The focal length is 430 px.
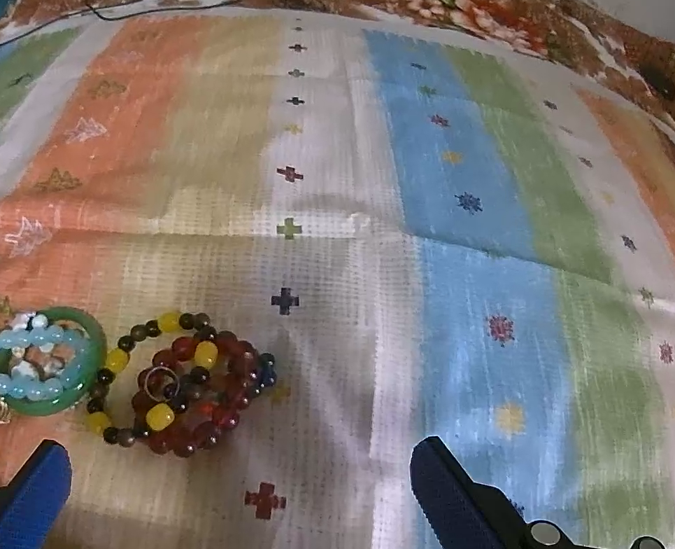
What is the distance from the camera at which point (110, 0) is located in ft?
1.697

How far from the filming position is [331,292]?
252 millimetres

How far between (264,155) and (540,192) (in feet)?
0.799

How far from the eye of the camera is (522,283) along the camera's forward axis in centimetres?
28.4

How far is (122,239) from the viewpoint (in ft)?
0.840

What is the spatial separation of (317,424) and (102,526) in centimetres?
12.1

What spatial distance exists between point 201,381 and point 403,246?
15.1 centimetres

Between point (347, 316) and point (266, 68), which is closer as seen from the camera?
point (347, 316)

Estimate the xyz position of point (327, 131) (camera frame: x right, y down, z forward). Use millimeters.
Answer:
(-5, -119, 349)

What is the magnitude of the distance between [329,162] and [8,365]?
0.266m

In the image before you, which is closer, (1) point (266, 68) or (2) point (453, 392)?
(2) point (453, 392)

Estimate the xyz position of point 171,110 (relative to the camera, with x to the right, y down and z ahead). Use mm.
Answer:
(-140, -150, 346)

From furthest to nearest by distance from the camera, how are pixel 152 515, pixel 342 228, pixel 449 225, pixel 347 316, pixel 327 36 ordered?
1. pixel 327 36
2. pixel 449 225
3. pixel 342 228
4. pixel 347 316
5. pixel 152 515

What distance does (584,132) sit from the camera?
0.464 m

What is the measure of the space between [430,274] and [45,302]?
0.798ft

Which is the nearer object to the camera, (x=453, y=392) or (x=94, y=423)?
(x=94, y=423)

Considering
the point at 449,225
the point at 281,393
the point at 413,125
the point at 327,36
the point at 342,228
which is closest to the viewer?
the point at 281,393

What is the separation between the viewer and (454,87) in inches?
17.56

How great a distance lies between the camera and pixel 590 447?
0.743 ft

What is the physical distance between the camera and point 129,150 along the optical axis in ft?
1.015

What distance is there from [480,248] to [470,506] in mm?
240

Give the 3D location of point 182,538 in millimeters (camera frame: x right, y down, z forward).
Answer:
(-67, 122, 163)

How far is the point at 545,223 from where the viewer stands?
0.334m
